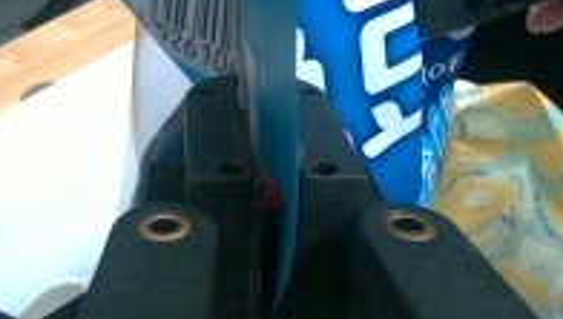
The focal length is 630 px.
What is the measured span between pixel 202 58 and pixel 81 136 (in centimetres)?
34.1

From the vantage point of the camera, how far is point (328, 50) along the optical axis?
134 millimetres

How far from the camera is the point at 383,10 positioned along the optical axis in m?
0.134

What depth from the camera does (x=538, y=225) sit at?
430 millimetres

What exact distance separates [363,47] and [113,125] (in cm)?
35.8

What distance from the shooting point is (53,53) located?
534mm

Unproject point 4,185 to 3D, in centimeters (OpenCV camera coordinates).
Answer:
(-18.7, 1.8, 40.2)

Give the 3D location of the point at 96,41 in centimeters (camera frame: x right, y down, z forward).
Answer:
(-17.2, -10.9, 55.8)

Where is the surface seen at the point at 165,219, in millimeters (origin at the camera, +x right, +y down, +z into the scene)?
(-14, 7, 73)

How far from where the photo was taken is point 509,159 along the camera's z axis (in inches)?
18.01

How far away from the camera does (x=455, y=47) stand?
0.538 feet

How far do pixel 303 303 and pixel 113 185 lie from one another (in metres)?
0.362

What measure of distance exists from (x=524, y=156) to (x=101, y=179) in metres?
0.294

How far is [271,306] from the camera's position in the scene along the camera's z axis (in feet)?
0.276

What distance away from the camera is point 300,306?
83mm

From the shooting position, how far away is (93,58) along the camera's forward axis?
54.0 cm

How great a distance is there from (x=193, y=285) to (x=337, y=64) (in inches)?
3.24

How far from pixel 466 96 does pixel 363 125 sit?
0.331m
